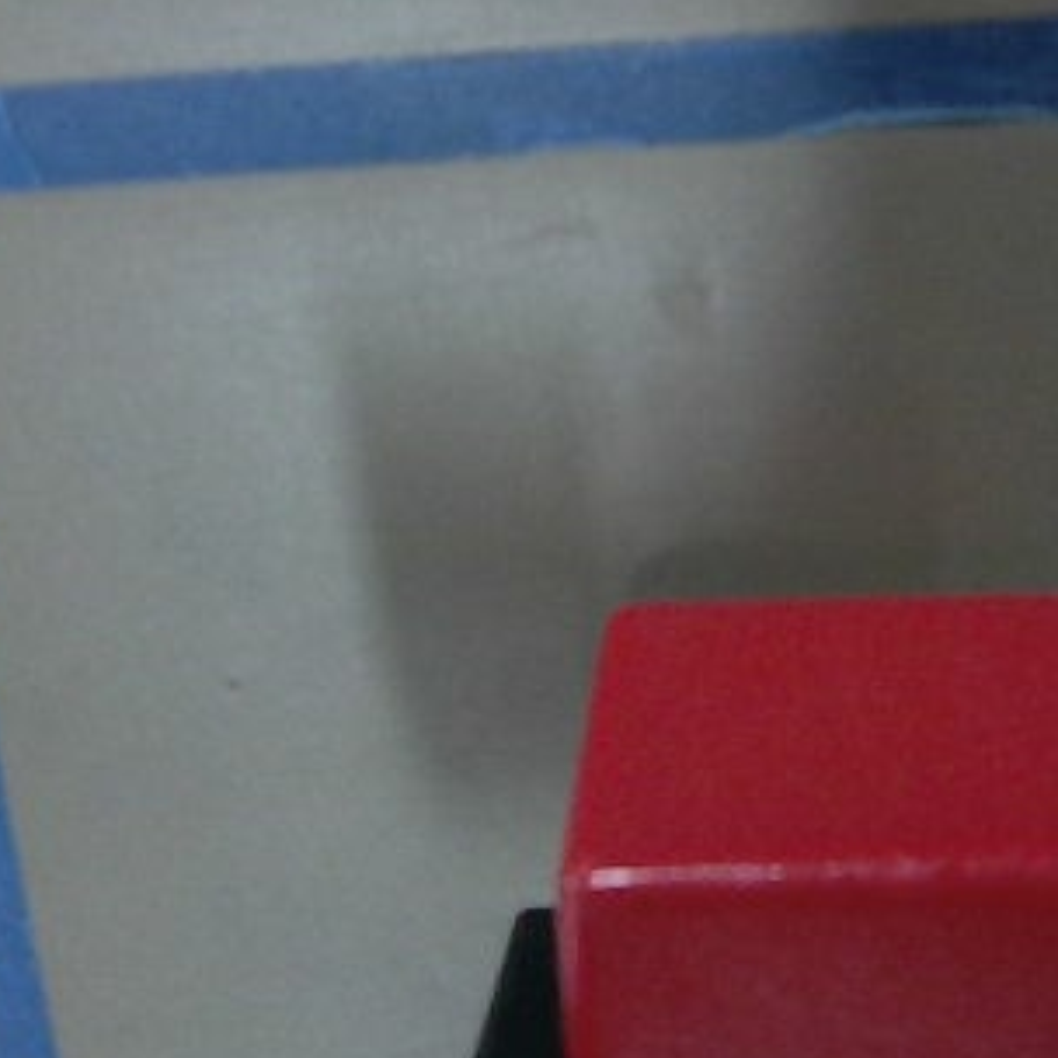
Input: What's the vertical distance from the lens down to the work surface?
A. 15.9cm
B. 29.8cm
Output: A. 15.9cm
